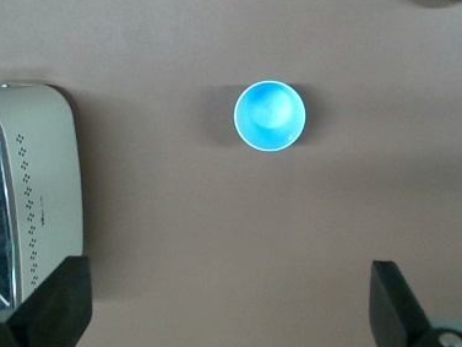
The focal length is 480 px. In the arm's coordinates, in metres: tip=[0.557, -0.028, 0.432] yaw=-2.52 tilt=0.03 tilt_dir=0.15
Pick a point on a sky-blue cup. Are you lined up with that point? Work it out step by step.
Sky-blue cup: pixel (270, 114)
Spot straight below the gripper: (261, 134)
Error right in the picture ≈ 0.011 m
Error up in the picture ≈ 0.020 m
Picture right, in the arm's axes = (cos(yaw), sin(yaw)) = (cos(-2.52), sin(-2.52)) = (-0.813, -0.582)
Picture up, in the arm's axes = (-sin(yaw), cos(yaw)) = (0.582, -0.813)
Move = error right · picture right + error up · picture up = 0.011 · (-0.813, -0.582) + 0.020 · (0.582, -0.813) = (0.003, -0.023) m
New position = tip + move = (0.557, -0.028) + (0.003, -0.023) = (0.560, -0.051) m
Distance to move = √(0.003² + (-0.023)²) = 0.023 m
Lined up (within 0.02 m)? 0.023 ≥ 0.02, so no
